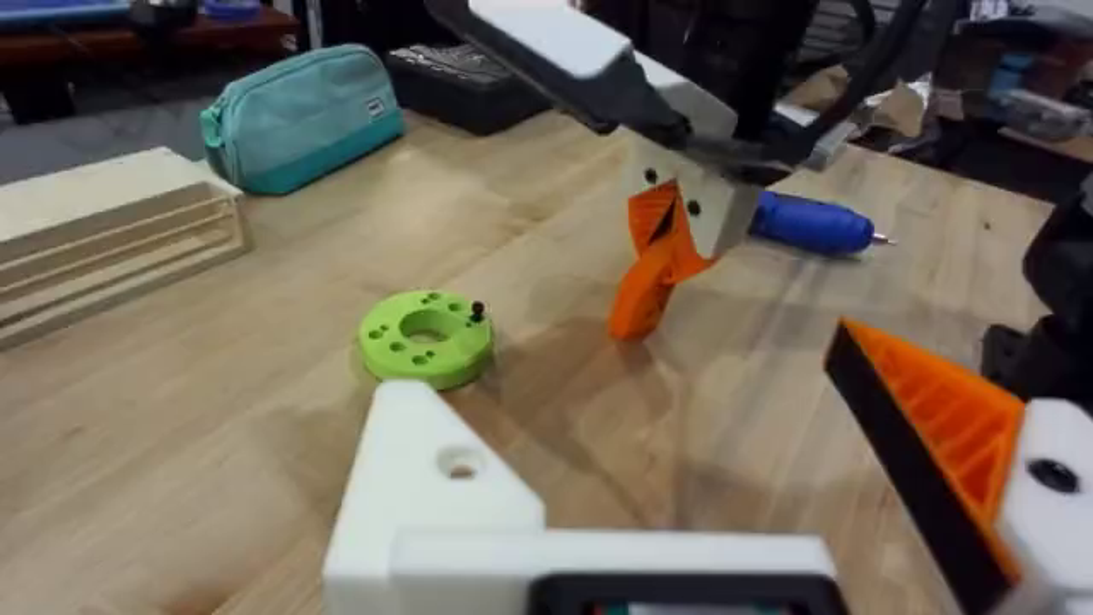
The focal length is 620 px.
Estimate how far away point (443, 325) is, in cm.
43.3
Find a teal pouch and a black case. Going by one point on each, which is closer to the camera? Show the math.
Teal pouch: pixel (298, 118), depth ≈ 57.9 cm
Black case: pixel (453, 84), depth ≈ 72.5 cm
Comparison: 57.9 < 72.5
Closer to the camera: teal pouch
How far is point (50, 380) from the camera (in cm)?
36.9
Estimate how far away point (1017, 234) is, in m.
0.70
